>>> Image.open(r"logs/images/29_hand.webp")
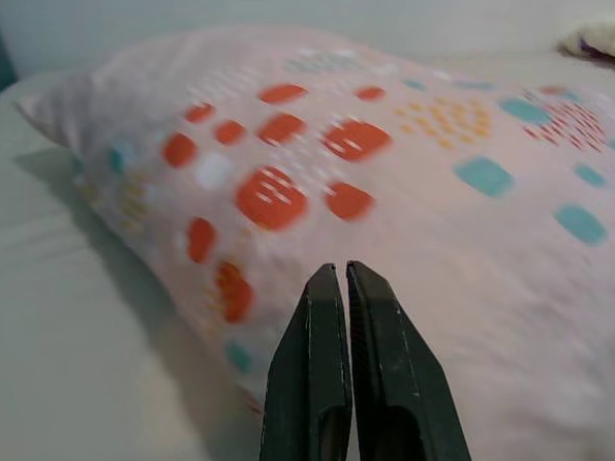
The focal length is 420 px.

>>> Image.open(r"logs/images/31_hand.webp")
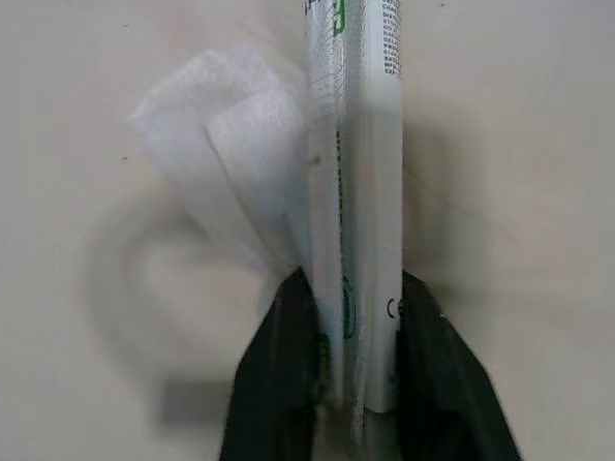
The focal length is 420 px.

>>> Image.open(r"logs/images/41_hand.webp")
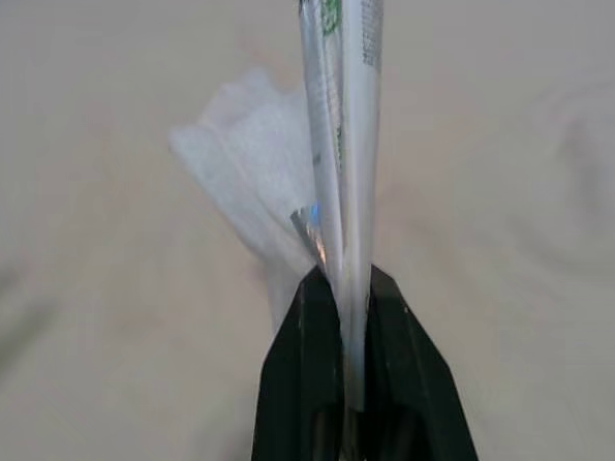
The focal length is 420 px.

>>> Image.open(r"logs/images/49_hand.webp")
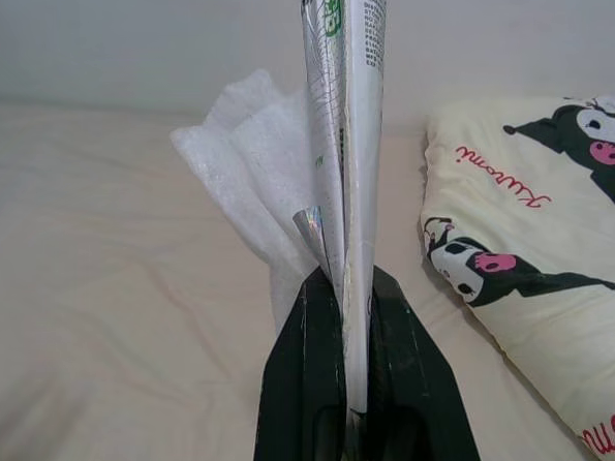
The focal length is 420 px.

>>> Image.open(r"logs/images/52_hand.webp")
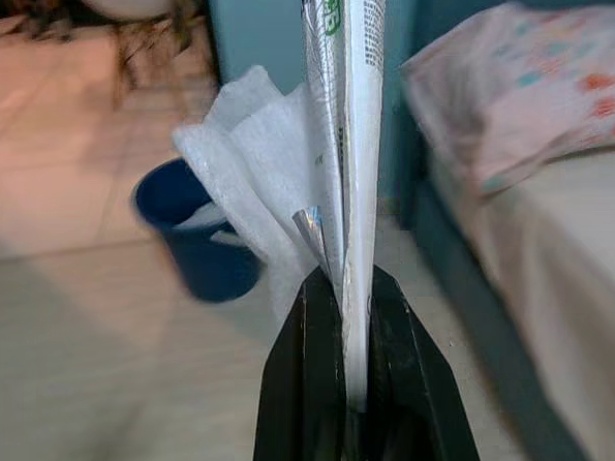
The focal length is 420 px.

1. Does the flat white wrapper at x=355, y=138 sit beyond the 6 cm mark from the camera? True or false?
true
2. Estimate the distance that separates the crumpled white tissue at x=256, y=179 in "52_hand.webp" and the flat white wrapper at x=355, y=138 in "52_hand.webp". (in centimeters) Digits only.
5.6
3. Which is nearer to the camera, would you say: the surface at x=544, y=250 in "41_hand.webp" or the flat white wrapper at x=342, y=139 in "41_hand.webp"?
flat white wrapper at x=342, y=139 in "41_hand.webp"
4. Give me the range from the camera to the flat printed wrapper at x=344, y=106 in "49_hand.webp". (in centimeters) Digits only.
8.5
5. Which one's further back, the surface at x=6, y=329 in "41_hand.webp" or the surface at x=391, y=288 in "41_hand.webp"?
surface at x=6, y=329 in "41_hand.webp"
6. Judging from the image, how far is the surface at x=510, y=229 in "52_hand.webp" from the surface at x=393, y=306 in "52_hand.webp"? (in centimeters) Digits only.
64.2
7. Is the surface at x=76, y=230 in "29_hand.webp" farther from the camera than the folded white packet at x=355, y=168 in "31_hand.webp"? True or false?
true
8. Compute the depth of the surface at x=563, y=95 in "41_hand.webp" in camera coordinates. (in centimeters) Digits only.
31.9
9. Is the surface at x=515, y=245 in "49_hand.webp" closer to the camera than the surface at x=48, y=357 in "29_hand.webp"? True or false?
false
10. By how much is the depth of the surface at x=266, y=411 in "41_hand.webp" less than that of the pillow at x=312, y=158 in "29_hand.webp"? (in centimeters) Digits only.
18.6
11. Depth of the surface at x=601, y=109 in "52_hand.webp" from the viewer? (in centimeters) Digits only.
63.1
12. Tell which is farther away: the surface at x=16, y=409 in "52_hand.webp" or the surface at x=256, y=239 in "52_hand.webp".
surface at x=16, y=409 in "52_hand.webp"
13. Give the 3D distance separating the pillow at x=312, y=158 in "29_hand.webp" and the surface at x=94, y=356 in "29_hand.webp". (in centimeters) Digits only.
23.2
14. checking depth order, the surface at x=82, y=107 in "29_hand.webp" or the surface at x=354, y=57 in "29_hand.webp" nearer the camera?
surface at x=354, y=57 in "29_hand.webp"
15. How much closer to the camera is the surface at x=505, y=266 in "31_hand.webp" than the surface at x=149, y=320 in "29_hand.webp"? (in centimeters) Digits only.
24.4
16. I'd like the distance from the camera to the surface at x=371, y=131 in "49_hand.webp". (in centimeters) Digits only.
8.4
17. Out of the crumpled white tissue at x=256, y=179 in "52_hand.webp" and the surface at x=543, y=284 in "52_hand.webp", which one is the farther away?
surface at x=543, y=284 in "52_hand.webp"
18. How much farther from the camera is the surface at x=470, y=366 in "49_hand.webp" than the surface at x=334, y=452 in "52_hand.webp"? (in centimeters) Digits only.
40.2
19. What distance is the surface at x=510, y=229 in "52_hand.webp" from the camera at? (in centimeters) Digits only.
64.9
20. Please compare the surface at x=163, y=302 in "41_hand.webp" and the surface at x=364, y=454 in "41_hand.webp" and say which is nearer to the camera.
surface at x=364, y=454 in "41_hand.webp"
